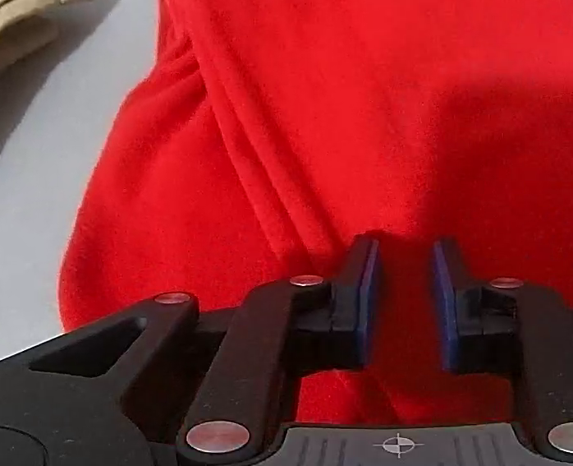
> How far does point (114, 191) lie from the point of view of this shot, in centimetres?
18.3
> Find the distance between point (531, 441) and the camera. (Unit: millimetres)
64
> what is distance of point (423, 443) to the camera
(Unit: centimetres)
6.5
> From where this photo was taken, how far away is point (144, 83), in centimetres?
20.2
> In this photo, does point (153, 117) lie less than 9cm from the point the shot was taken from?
no
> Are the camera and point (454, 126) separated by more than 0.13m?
yes
